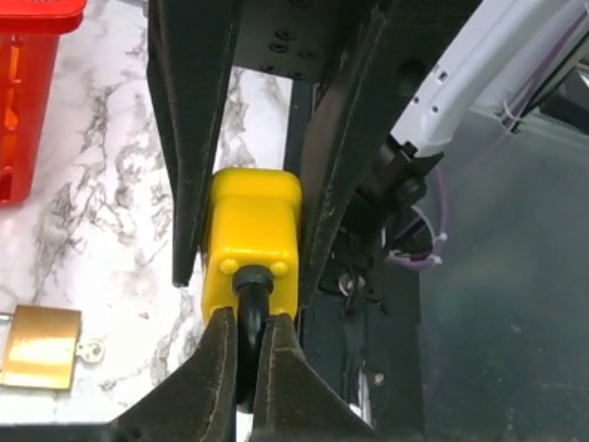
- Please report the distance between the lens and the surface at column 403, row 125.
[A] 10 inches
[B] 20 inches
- B
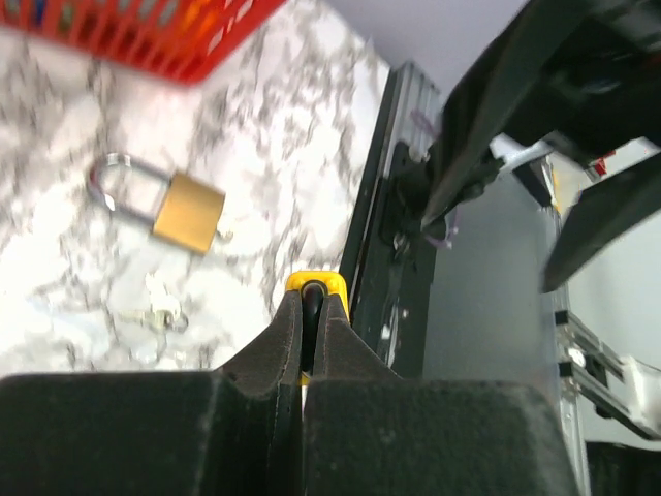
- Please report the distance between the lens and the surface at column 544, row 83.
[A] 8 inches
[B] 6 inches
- A
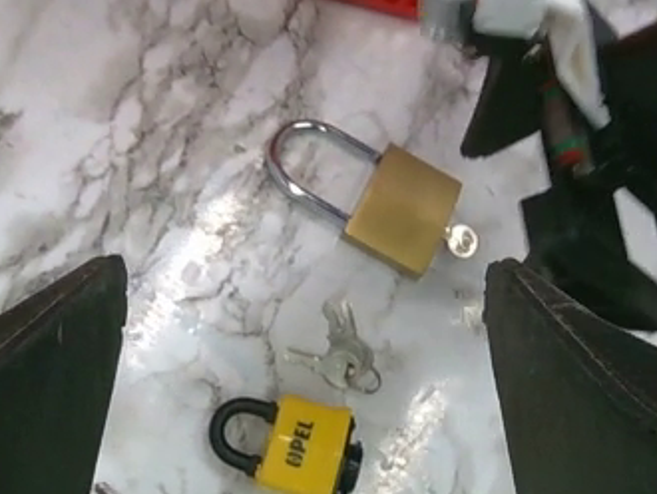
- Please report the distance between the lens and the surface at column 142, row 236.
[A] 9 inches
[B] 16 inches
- B
